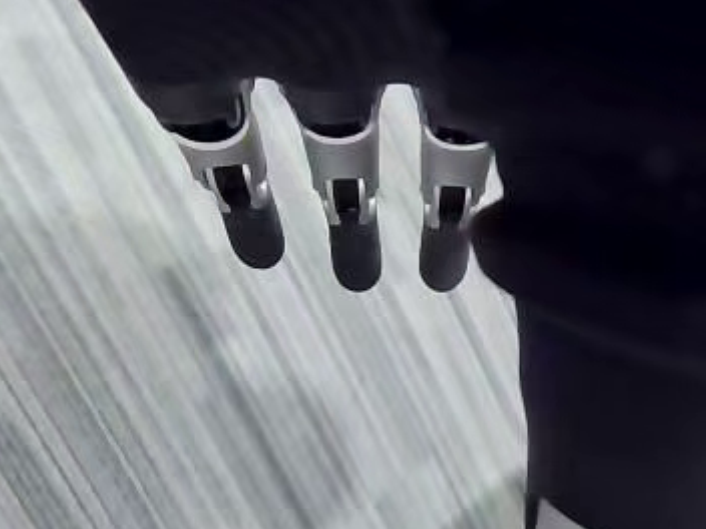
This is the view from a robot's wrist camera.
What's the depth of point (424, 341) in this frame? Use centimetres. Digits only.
80.2
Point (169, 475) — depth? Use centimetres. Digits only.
61.8
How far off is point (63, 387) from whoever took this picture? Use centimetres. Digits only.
60.3
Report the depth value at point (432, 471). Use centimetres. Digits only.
76.0
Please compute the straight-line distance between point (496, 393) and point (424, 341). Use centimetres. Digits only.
14.7
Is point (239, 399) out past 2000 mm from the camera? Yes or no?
No.
